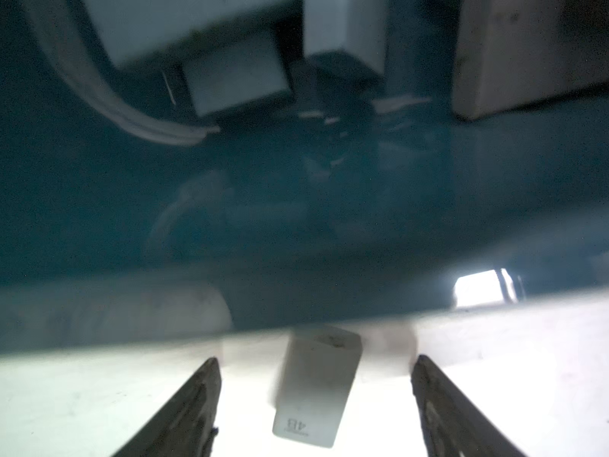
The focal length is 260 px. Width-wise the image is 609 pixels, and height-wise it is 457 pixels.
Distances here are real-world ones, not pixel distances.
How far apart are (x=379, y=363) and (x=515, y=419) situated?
0.060 metres

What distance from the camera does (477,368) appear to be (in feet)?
0.307

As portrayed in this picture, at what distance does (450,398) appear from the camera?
0.071 meters

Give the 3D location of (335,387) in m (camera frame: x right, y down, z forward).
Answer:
(0.012, 0.054, 0.092)

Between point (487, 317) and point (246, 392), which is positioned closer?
point (487, 317)

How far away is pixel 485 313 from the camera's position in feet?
0.286

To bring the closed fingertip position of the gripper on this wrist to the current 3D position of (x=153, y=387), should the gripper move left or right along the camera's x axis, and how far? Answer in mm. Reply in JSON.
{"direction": "left", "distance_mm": 68}

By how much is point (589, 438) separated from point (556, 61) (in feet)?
0.448

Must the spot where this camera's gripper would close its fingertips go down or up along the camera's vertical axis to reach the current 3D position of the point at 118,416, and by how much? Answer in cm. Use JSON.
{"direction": "down", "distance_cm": 2.8}

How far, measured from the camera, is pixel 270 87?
63 millimetres

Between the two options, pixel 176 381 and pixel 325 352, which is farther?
pixel 176 381

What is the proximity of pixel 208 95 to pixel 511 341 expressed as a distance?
0.123 meters

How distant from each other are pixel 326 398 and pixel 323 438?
18 mm

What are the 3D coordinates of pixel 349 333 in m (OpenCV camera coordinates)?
(0.017, 0.036, 0.093)

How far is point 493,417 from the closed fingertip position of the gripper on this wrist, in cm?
7.3

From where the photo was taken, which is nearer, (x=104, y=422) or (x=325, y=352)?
(x=325, y=352)

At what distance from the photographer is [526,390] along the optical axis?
9.4 cm

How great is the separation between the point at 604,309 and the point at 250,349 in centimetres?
12.6

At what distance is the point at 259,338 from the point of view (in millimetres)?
100

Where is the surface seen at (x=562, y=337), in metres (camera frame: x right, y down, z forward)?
(0.092, 0.036, 0.086)

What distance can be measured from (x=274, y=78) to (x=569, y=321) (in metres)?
0.121

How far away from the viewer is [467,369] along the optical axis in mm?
94

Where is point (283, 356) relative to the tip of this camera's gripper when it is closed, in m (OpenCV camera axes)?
(-0.014, -0.003, 0.005)

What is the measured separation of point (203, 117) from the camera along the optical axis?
6.8cm

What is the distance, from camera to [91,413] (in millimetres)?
120
